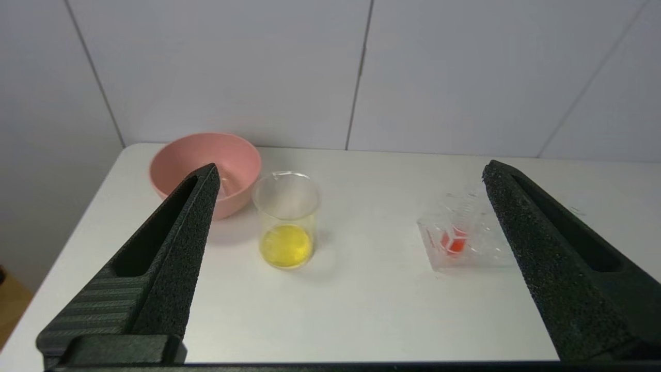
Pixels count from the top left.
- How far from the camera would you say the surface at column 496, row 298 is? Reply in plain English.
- The distance between the lens and the surface at column 496, row 298 is 17.6 in.
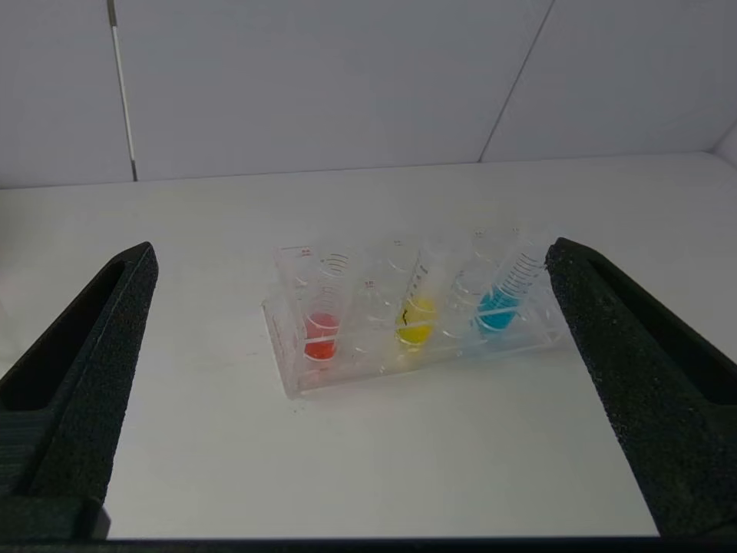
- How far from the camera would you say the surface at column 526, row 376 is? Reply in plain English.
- The distance between the lens and the surface at column 526, row 376 is 17.1 in.
